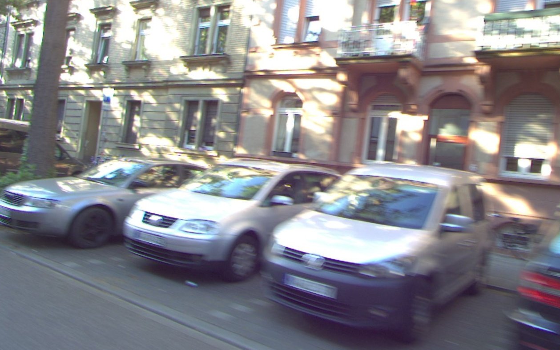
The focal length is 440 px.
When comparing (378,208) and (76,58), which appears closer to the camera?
(378,208)

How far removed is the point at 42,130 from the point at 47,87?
32.2 inches

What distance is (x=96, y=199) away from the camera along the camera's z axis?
23.0 ft

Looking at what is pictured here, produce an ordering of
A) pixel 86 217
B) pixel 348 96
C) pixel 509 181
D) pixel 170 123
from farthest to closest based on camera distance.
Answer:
1. pixel 170 123
2. pixel 348 96
3. pixel 509 181
4. pixel 86 217

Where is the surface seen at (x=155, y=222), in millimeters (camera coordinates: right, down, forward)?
(-1543, 579, 5721)

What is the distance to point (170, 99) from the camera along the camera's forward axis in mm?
17746

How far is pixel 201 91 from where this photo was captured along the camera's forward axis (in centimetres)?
1676

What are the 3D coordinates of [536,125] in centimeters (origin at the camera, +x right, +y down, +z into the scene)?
(628, -117, 1016)

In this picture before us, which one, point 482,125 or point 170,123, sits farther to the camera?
point 170,123

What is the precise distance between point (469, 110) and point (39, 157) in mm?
9927

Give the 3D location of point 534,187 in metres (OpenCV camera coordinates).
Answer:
(6.06, 0.28, 9.87)

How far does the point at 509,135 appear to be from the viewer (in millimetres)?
10492

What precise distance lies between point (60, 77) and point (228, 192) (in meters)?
5.01

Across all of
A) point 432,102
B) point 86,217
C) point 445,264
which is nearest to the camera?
point 445,264

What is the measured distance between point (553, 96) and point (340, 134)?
5742mm

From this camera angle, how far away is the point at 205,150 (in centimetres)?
1661

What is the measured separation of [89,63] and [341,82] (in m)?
14.4

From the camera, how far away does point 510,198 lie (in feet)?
33.4

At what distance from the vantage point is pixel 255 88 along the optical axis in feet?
49.7

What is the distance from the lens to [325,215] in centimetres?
504

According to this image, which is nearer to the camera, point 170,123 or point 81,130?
point 170,123

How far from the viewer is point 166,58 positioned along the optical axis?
60.1ft

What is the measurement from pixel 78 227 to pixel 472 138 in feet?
29.6
